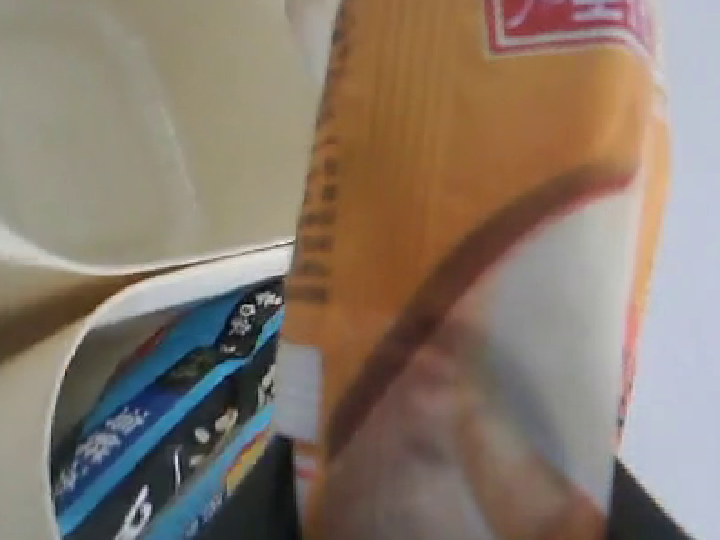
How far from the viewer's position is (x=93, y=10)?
18.44 inches

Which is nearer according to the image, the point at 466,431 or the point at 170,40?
the point at 466,431

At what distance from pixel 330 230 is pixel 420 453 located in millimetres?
23

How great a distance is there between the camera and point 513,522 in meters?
0.078

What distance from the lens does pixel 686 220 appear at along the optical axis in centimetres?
36.5

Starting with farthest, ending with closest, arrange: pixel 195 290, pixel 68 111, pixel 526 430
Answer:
pixel 68 111, pixel 195 290, pixel 526 430

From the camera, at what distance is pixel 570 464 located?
7.8 centimetres

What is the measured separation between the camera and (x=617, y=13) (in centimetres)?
8.0

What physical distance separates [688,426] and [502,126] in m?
0.330

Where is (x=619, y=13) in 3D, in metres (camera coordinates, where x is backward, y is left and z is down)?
(-0.080, -0.024, -0.023)

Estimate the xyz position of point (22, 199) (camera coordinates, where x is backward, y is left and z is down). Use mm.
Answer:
(-413, 148, -32)

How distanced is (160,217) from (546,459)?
1.353 feet

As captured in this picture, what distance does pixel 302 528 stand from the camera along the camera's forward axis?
0.285 ft

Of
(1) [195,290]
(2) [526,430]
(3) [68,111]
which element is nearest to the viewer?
(2) [526,430]

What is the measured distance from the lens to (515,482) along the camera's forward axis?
0.255 feet

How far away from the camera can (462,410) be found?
0.079 m

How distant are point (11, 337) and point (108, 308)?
0.072 meters

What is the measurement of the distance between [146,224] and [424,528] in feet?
1.322

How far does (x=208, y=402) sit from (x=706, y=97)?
22.7 cm

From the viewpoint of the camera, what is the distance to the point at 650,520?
0.268 ft

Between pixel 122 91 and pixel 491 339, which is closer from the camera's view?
pixel 491 339

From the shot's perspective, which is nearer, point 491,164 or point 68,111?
point 491,164

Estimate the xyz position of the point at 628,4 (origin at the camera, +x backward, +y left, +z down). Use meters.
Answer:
(-0.080, -0.025, -0.024)
